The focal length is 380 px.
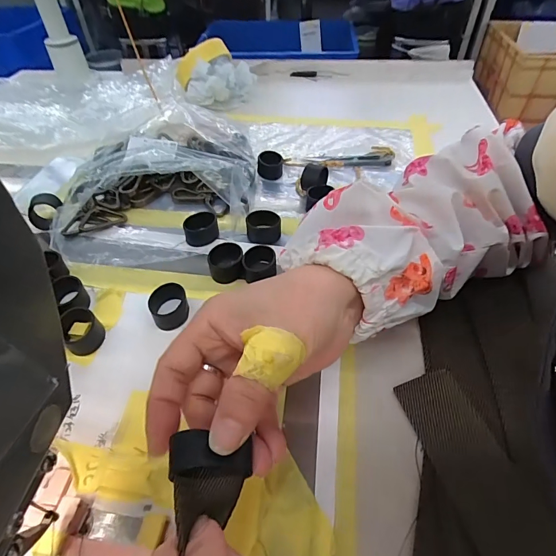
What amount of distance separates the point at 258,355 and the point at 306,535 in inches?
3.82

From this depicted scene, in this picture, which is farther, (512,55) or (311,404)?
(512,55)

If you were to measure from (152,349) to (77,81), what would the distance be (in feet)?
1.86

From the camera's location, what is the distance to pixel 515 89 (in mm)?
2027

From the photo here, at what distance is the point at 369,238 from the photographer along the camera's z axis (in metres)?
0.21

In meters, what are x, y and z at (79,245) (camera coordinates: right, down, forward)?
(-0.176, -0.029, 0.341)

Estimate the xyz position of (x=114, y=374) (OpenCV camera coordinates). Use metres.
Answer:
(-0.109, 0.064, 0.256)

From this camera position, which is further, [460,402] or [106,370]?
[106,370]

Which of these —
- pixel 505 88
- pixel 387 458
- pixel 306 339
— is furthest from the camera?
pixel 505 88

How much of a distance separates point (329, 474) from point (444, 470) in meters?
0.06

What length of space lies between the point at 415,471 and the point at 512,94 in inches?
95.35

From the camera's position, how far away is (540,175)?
242 millimetres

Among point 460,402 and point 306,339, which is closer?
point 306,339

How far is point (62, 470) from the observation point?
21.2 centimetres

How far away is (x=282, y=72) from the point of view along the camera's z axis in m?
0.66

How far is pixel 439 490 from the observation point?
19.5 cm

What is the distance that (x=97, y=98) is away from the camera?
58.3 centimetres

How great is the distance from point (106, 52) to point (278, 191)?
2432mm

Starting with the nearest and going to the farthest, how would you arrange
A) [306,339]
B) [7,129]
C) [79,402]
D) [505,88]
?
1. [306,339]
2. [79,402]
3. [7,129]
4. [505,88]

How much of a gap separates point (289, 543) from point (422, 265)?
158mm

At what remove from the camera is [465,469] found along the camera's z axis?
19.7cm

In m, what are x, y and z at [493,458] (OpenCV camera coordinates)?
(0.109, 0.092, 0.195)

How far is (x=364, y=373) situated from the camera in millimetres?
253
